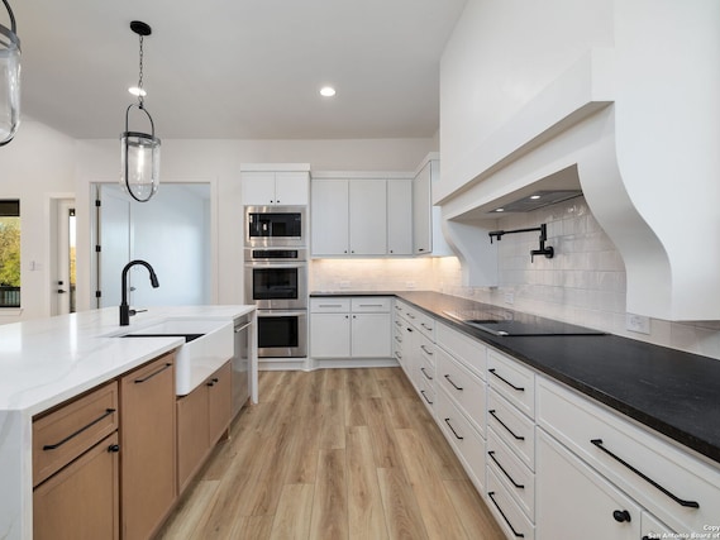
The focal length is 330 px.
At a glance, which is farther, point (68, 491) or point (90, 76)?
point (90, 76)

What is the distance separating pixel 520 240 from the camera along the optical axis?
240 cm

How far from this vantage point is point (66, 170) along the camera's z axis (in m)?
4.83

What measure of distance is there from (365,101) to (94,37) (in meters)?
2.28

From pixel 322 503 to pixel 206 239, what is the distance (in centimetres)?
738

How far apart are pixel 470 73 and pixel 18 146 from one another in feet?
20.3

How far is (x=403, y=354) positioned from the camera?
3.62 meters

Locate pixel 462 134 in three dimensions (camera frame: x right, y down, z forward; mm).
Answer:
(678, -900, 2237)

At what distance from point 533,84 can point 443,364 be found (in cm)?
166

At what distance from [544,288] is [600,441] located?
1.38 meters

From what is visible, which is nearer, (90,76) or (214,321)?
(214,321)

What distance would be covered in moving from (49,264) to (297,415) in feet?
15.2

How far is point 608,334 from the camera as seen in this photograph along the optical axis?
1.61 m

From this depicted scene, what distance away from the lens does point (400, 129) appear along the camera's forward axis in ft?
13.8

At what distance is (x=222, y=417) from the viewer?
7.20 feet

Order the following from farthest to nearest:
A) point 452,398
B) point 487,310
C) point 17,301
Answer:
point 17,301 → point 487,310 → point 452,398

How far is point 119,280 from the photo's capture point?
4.62m

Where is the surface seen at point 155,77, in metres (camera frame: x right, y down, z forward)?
(-1.86, -1.74, 2.97)

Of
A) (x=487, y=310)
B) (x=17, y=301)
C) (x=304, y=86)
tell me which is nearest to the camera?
(x=487, y=310)

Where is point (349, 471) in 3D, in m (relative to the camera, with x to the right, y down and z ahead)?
(-0.06, 1.22, 2.02)

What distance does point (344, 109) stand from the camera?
3638 mm

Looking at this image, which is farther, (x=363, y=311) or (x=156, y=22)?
(x=363, y=311)

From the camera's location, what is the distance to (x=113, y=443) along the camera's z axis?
3.72ft
